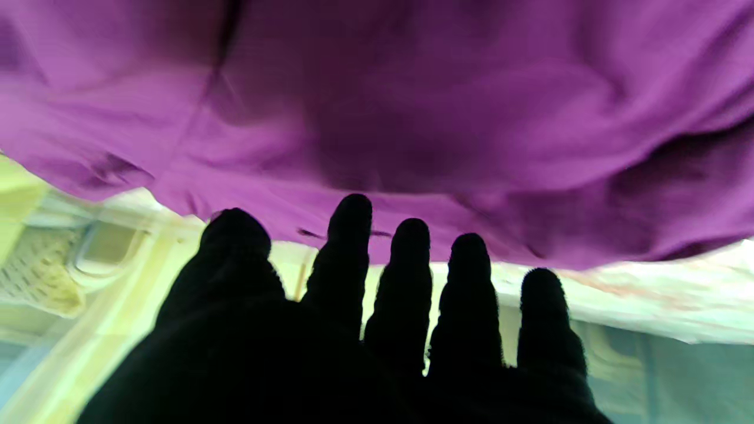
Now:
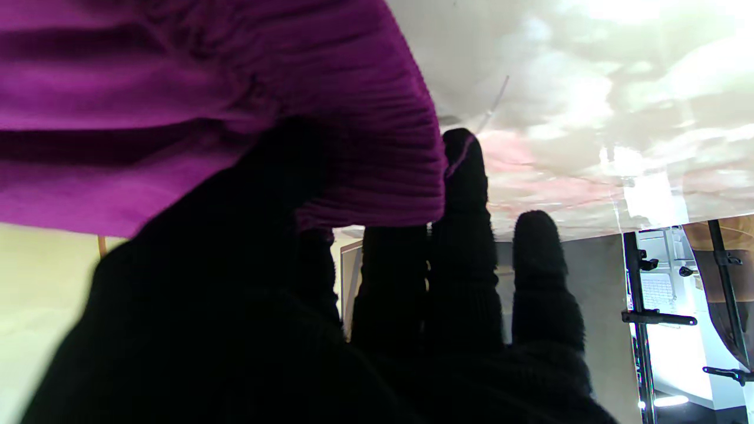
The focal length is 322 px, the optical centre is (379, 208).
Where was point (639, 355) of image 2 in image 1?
out of view
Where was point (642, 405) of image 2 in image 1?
out of view
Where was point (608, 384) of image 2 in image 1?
out of view
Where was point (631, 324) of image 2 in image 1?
out of view
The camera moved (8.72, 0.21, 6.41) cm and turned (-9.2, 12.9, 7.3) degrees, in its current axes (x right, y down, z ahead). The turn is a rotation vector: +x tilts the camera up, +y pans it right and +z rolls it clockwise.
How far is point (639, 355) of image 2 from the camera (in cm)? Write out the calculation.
Match in image 1: out of view, so can't triangulate
Depth ~ 57.4 cm
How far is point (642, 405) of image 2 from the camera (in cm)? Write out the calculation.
Match in image 1: out of view, so can't triangulate
Depth ~ 55.7 cm
